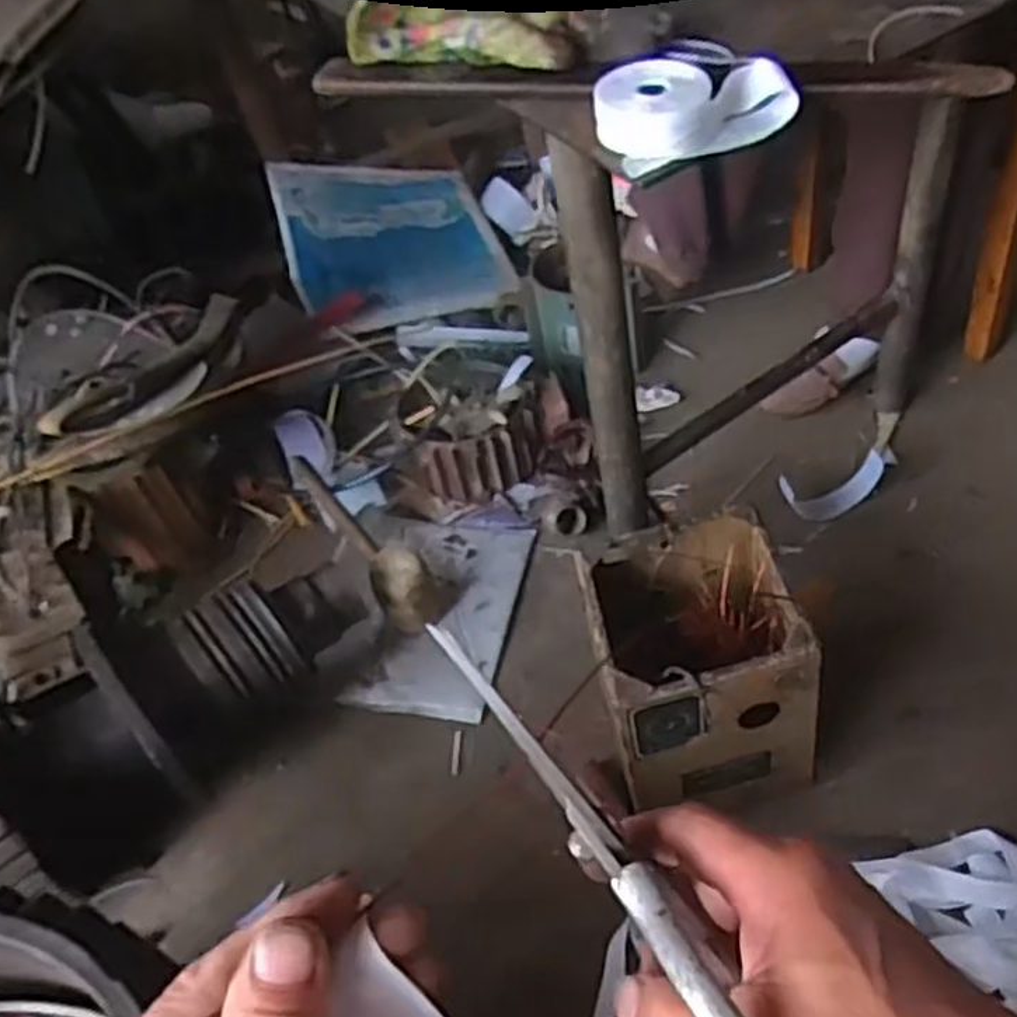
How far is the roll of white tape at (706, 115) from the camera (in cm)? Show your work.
Edges: (596, 136), (787, 71)
Physical span ≈ 12.7 cm
Span in pixels = √((787 - 596)² + (136 - 71)²) = 202 px
Focal length ≈ 960 px
Distance from the camera = focal length × physical span / span in pixels = 960 × 12.7 / 202 = 60.4 cm
